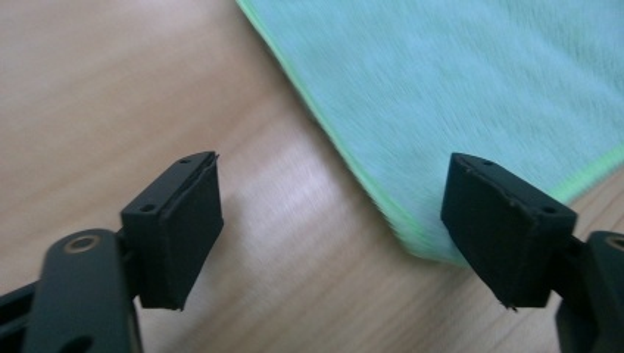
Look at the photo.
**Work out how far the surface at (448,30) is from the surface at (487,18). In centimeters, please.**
2.2 cm

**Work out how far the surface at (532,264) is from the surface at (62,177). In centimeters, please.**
14.5 cm

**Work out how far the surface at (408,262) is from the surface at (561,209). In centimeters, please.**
5.2 cm

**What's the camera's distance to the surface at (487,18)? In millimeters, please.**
151 mm

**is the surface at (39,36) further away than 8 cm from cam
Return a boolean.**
true

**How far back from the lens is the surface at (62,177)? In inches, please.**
4.5 in

